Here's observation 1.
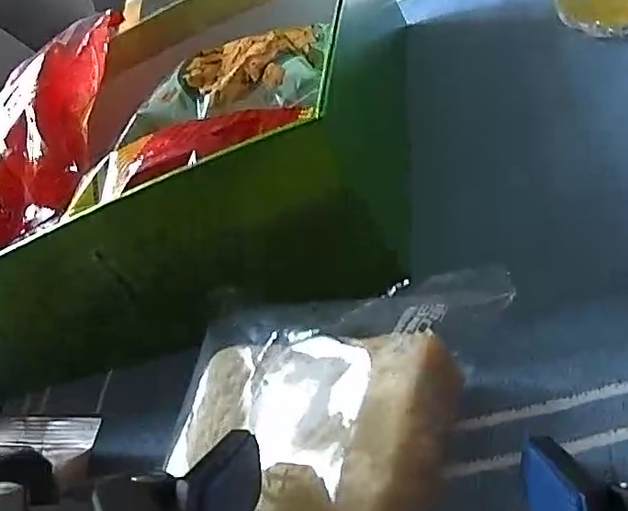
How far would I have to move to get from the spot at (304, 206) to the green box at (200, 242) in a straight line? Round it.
Around 4 centimeters.
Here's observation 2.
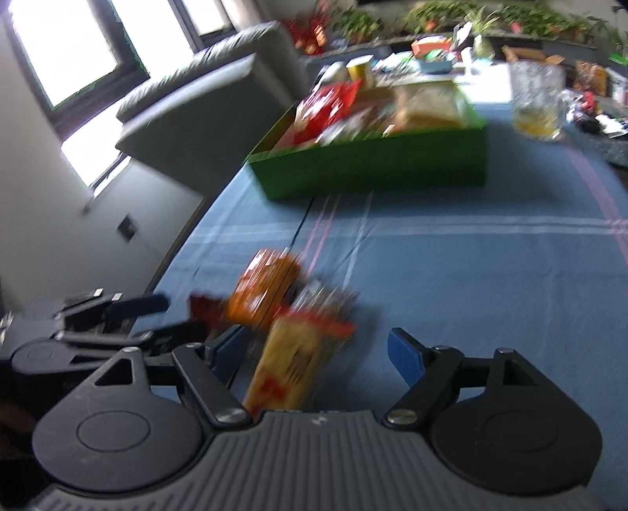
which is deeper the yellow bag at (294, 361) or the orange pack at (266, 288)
the orange pack
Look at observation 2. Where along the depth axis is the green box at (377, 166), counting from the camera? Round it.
Around 29 centimeters.
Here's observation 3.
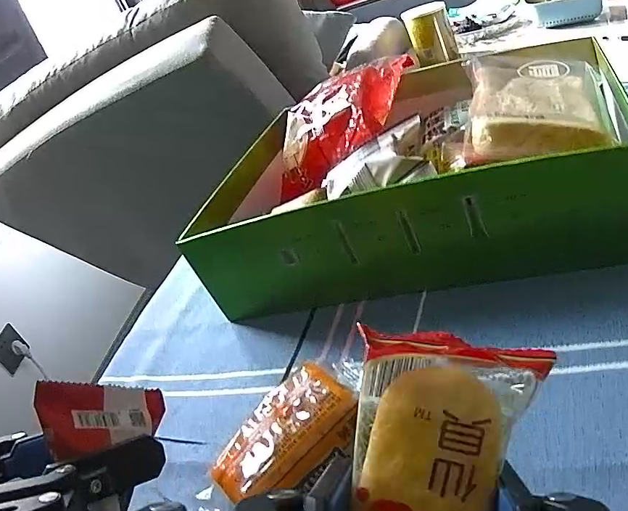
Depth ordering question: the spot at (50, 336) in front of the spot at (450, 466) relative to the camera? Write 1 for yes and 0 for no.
0
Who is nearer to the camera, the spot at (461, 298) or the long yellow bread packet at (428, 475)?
Looks like the long yellow bread packet at (428, 475).
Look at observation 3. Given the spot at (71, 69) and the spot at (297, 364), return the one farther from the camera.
Farther: the spot at (71, 69)
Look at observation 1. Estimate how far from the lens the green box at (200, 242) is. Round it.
Depth: 22 centimeters.
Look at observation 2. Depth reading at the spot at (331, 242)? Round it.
The depth is 29 centimeters.
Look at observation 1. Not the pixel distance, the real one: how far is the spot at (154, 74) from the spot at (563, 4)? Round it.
About 24 centimeters, straight-line.
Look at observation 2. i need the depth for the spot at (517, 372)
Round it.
Somewhere near 7 centimeters.
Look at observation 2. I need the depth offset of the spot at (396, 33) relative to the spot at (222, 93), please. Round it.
Roughly 129 centimeters farther from the camera.
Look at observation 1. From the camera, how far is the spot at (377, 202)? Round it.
21 centimeters from the camera.
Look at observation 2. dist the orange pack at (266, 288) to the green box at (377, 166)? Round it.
The distance is about 17 centimeters.
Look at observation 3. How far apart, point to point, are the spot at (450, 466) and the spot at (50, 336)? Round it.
It's about 131 centimeters.
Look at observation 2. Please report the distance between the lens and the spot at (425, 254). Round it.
Approximately 24 centimeters.
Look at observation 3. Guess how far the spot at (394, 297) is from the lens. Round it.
I'd say 31 centimeters.
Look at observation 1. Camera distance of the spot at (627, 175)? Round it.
Depth: 21 centimeters.
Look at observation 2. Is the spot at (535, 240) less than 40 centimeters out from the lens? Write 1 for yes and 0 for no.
1
